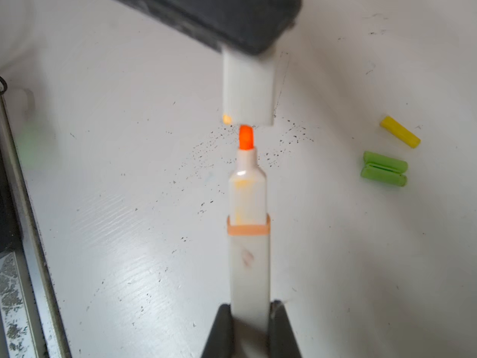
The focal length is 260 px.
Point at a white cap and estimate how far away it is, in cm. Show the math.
Position in the image: (249, 89)
Opposite edges: (222, 87), (275, 86)
Apparent size = √((275 - 222)² + (87 - 86)²) = 53 px
Physical size ≈ 1.3 cm
Distance from the camera = focal length · physical size / apparent size = 260 · 1.3 / 53 = 6.4 cm
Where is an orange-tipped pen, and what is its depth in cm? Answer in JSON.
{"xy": [249, 266], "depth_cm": 8.3}
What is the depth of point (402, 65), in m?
0.30
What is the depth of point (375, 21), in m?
0.33
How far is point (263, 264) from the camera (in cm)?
8.3
